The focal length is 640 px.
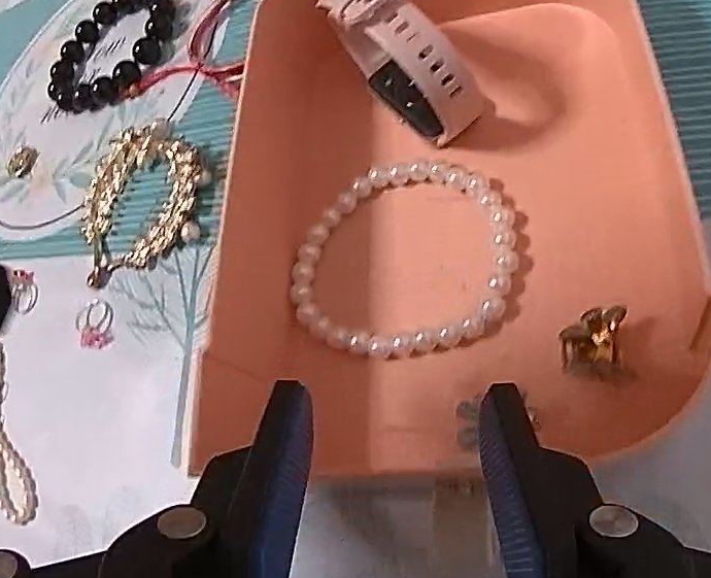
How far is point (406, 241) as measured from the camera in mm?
210

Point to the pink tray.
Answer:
(666, 161)

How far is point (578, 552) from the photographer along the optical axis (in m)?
0.074

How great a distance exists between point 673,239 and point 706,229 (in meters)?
0.016

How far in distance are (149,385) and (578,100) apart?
0.190 metres

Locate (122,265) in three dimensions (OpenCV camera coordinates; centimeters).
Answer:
(-10.2, -0.9, 26.3)

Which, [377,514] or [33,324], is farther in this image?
[33,324]

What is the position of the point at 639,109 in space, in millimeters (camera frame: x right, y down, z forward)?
(93, -58, 187)

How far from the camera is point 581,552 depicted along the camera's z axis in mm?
73

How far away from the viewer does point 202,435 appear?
162mm

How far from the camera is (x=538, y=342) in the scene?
0.181m

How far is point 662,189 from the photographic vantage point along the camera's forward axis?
0.565 feet

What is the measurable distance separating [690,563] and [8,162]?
1.268 ft

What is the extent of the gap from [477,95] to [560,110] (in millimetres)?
36

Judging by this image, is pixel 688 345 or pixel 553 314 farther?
pixel 553 314

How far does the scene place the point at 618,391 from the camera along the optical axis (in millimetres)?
165

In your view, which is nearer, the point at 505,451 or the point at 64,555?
the point at 505,451

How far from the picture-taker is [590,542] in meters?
0.073
